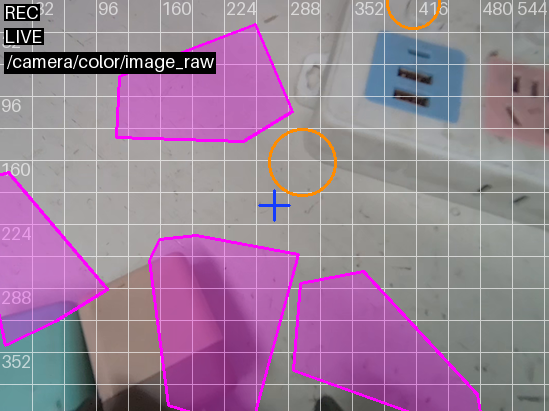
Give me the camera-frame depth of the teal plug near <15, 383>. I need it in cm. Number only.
8.9

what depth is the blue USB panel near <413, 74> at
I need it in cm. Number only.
14.9

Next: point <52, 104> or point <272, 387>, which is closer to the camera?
point <272, 387>

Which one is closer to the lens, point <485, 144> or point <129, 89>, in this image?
point <485, 144>

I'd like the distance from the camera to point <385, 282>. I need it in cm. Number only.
14.7

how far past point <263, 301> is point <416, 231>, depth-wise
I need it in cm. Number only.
2.1

